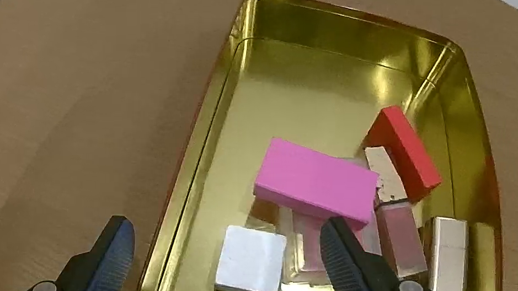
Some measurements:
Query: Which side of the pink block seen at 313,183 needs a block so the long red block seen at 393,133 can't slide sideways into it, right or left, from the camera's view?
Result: right
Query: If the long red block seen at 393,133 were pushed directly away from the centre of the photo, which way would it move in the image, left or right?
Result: right
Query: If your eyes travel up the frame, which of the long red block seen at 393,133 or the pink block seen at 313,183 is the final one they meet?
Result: the long red block
